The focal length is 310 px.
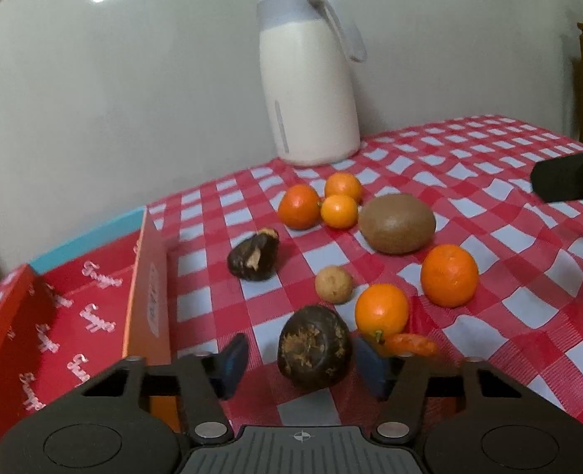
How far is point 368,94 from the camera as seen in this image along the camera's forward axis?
53.9cm

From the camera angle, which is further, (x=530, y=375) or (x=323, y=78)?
(x=323, y=78)

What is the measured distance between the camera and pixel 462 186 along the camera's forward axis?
309 millimetres

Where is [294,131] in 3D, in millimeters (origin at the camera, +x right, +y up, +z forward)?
(4, 146, 414)

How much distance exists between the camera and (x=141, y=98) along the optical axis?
435 mm

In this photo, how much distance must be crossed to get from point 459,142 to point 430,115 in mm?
189

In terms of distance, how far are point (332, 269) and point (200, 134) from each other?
0.40 metres

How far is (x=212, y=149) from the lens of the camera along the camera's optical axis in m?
0.51

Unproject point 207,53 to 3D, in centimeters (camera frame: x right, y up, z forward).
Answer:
(-13.9, 30.4, 43.5)

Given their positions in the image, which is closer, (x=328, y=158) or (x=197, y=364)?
(x=197, y=364)

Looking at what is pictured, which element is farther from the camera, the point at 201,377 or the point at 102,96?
the point at 102,96

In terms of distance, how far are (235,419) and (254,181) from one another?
34.3 cm

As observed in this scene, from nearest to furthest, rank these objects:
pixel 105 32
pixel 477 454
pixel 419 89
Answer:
pixel 477 454
pixel 105 32
pixel 419 89

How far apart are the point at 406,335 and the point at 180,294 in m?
0.19

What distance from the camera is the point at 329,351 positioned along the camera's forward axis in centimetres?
14.2

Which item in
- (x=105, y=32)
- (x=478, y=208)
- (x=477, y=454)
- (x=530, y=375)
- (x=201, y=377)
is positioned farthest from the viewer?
(x=105, y=32)

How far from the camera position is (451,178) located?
0.33 metres

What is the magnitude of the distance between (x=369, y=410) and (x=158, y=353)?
0.12 meters

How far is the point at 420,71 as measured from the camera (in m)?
0.54

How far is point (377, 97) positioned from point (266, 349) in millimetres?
529

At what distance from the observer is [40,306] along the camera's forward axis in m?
0.25

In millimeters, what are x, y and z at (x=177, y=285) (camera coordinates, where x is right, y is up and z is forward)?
(-102, -42, 262)

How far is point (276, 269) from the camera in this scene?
0.25 meters
